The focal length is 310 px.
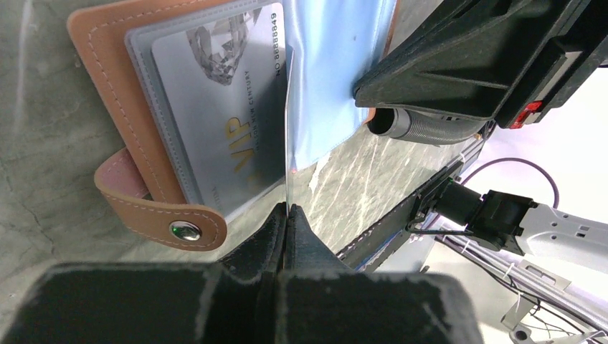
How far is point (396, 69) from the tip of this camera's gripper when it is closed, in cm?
9.3

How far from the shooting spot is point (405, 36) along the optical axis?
21.6 cm

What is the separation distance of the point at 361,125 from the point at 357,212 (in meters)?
0.123

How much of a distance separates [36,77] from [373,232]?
35.1 centimetres

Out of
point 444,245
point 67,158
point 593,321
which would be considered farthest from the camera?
point 444,245

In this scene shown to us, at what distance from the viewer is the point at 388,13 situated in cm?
16.9

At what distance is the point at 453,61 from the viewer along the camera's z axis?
0.162m

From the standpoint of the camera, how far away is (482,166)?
76.2 cm

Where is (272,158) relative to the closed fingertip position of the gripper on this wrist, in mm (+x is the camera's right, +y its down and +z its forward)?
(-10, -26, 10)

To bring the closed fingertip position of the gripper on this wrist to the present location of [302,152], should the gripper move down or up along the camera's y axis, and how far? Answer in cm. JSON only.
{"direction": "up", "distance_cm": 3.0}

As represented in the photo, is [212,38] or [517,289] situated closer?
[212,38]

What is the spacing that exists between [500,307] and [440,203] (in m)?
0.585

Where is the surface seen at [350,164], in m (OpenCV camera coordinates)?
(0.038, -0.008, 0.247)

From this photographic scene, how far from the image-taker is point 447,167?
53.7 cm

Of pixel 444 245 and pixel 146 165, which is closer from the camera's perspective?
pixel 146 165

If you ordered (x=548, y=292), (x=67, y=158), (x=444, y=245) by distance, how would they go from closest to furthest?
(x=67, y=158), (x=548, y=292), (x=444, y=245)

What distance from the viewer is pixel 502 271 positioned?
78.1cm

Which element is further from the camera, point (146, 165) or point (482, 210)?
point (482, 210)

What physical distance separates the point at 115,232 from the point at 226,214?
1.86 inches

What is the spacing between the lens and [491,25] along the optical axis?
0.458 ft

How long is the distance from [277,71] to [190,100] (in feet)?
0.139

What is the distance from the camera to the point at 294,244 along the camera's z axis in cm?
9.3

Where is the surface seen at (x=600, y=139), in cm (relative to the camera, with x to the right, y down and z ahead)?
(57.1, -6.6, 58.8)

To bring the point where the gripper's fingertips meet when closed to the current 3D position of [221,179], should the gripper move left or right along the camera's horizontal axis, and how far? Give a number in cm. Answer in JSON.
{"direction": "left", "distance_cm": 3.0}

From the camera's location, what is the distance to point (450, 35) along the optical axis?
0.489 ft

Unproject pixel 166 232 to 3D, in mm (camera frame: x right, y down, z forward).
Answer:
(-44, 19, 100)

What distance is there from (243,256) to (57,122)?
0.067 m
